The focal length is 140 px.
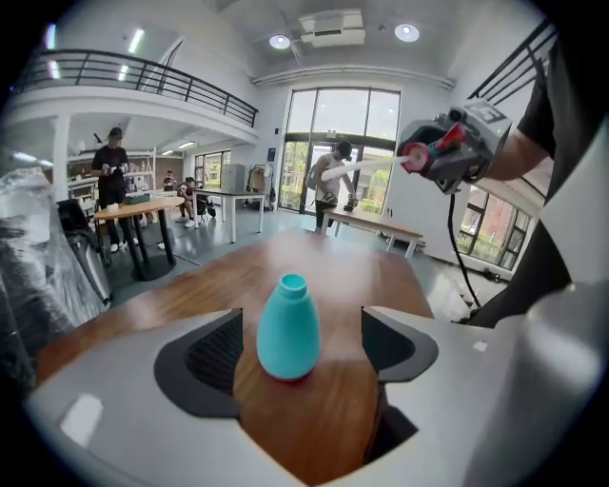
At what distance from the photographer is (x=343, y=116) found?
11.020 feet

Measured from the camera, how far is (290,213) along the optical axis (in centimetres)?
474.8

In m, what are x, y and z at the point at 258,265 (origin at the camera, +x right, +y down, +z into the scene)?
(-0.124, 0.072, 0.376)

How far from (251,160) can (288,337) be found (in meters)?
5.573

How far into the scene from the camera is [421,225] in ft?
10.527

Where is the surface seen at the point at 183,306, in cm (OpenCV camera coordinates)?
(-22.0, 12.3, 20.2)

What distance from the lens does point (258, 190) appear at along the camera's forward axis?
4.486 m

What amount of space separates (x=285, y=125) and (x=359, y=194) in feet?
10.632

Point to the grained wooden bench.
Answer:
[314,418]

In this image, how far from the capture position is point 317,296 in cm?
30.0

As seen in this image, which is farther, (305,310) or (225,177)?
(225,177)

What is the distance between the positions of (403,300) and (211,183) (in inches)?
276.44

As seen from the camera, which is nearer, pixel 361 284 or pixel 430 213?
pixel 361 284

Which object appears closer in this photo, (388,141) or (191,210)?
(191,210)

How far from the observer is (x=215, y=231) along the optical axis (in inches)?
96.08

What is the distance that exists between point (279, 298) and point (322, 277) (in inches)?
10.78

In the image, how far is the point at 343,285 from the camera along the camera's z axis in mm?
350

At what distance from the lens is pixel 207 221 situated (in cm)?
288.8
